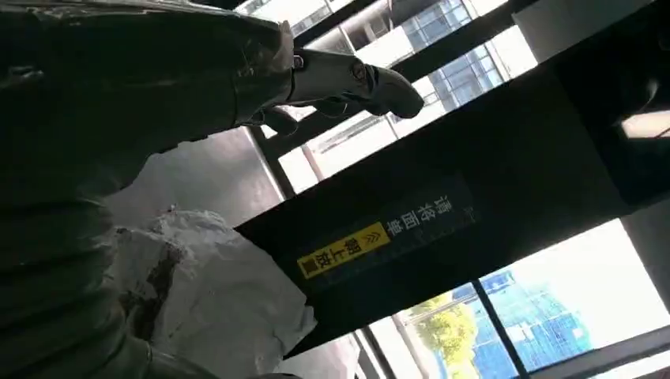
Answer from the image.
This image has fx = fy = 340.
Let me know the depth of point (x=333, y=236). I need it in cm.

It's 31.3 cm away.

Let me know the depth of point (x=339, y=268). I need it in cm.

It's 31.3 cm away.

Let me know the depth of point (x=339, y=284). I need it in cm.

It's 31.4 cm away.

